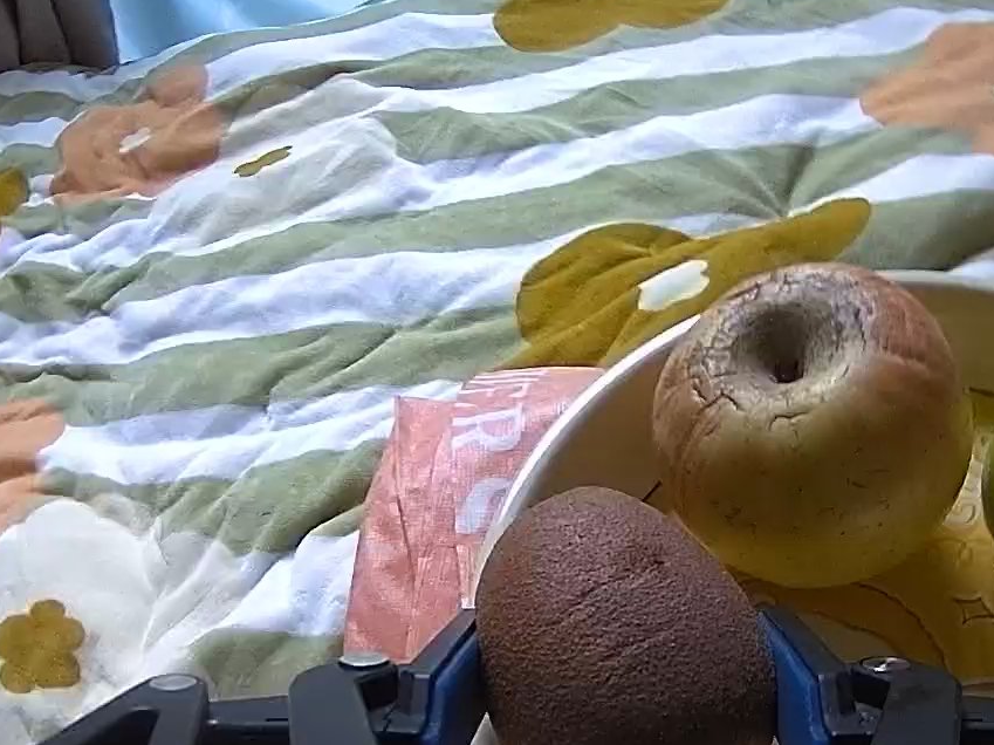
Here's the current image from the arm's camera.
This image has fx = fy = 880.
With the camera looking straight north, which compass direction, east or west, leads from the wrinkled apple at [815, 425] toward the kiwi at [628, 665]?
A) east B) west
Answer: B)
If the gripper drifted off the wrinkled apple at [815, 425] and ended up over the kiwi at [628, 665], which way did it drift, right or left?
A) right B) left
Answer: B)
